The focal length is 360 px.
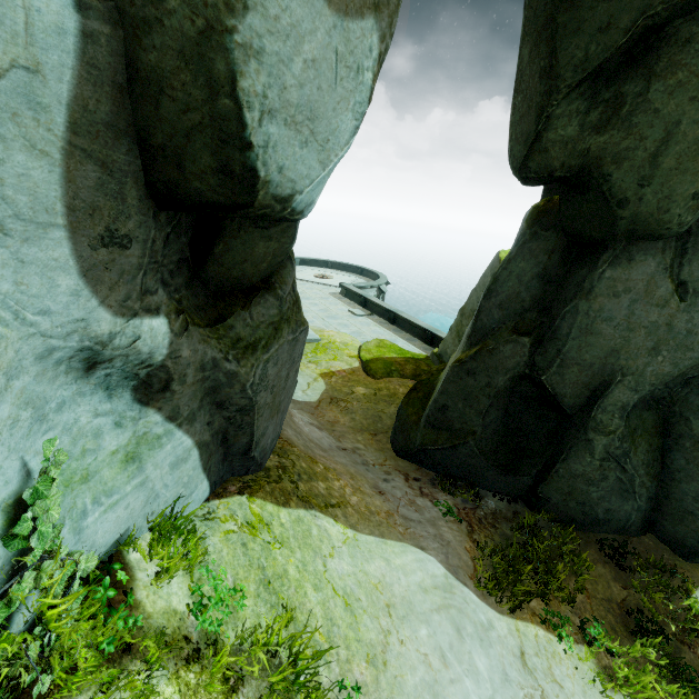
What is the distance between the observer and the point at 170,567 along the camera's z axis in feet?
10.2

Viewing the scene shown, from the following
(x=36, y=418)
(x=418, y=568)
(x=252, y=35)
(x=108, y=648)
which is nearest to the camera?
(x=252, y=35)

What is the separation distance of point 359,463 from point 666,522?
6.45 metres

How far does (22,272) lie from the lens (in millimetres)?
1945

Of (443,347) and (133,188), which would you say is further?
(443,347)

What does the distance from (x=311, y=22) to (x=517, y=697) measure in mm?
7576

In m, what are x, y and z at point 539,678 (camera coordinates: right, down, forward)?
(2.79, 4.84, 5.23)

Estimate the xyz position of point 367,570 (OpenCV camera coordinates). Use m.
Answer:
(0.25, 3.11, 4.99)

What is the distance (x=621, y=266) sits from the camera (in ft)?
20.0

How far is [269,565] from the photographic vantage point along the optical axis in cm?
403

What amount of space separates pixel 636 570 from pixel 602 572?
0.58m

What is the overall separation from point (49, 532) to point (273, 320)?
279cm

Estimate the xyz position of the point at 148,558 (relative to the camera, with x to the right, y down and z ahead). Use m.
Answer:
(-1.67, 1.74, 2.96)

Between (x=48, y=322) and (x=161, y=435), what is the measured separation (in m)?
1.50

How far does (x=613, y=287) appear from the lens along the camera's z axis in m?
6.19

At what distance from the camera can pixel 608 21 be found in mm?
4783

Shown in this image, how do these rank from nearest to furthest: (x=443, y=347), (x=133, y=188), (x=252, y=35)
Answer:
1. (x=252, y=35)
2. (x=133, y=188)
3. (x=443, y=347)

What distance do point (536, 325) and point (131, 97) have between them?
7310 millimetres

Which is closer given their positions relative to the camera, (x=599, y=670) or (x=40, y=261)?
(x=40, y=261)

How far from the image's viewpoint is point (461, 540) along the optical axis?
6870 mm

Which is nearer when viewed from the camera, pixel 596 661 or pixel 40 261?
pixel 40 261

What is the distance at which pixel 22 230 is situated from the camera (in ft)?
6.11

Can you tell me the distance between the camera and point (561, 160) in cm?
580
